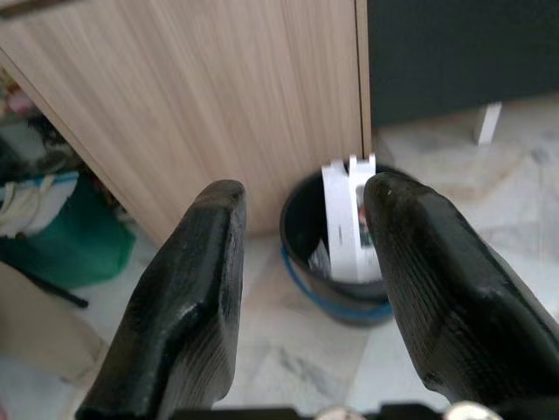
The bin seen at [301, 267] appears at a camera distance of 61.3 cm.
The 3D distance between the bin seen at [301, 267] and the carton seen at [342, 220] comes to 16.7 cm.
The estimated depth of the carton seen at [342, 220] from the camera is 72.9 cm.
